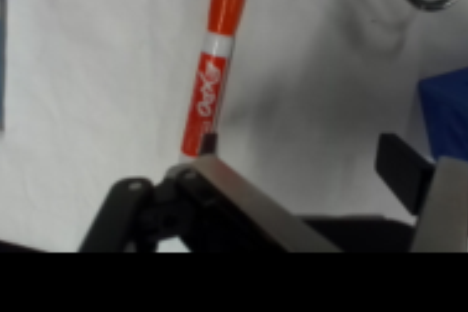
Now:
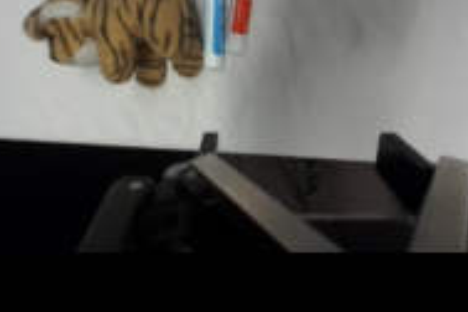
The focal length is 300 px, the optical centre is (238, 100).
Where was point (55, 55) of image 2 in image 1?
out of view
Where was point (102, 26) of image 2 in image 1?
out of view
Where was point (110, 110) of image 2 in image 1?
out of view
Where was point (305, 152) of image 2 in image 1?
[26, 239]
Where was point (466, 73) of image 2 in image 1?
hidden
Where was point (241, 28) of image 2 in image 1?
out of view
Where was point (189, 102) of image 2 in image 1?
out of view
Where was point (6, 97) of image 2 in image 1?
out of view
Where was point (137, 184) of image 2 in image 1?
on the gripper
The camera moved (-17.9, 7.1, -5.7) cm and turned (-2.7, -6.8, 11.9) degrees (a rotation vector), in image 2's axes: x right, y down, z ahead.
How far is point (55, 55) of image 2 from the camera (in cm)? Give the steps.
Match in image 1: out of view, so can't triangulate
Estimated depth ~ 24.1 cm
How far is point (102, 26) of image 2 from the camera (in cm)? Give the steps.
Match in image 1: out of view, so can't triangulate
Estimated depth ~ 22.0 cm
